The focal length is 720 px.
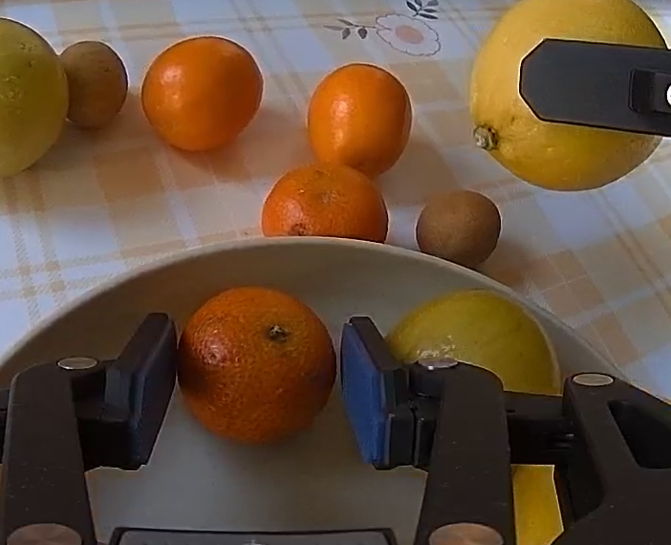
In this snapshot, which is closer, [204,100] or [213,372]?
[213,372]

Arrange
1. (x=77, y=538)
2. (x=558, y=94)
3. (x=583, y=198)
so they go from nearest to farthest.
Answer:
(x=77, y=538)
(x=558, y=94)
(x=583, y=198)

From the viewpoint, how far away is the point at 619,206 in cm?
27.9

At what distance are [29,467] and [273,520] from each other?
0.325ft

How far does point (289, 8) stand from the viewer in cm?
29.1

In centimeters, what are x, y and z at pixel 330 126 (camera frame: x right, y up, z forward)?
(-0.1, 4.6, 22.4)

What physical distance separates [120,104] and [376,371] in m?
0.146

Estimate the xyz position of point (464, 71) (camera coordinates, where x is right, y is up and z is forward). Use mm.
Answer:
(58, 87, 302)

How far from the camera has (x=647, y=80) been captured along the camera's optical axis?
0.453 ft

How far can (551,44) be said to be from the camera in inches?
5.98

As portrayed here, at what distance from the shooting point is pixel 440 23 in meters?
0.319

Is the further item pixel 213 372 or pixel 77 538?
pixel 213 372

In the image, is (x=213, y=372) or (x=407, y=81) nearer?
(x=213, y=372)

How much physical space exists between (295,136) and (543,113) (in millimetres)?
109

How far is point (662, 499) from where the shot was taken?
70 millimetres

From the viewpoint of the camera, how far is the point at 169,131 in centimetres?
21.3

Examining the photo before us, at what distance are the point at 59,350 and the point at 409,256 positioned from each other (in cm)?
9.2

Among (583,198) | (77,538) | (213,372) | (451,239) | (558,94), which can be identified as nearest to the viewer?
(77,538)

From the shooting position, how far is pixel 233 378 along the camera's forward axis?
13.2 cm

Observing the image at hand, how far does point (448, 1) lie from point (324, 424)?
239mm

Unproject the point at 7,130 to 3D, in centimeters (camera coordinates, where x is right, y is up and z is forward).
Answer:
(-8.9, 3.7, 17.6)

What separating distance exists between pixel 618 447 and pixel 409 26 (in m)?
0.264

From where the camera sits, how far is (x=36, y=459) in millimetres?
75
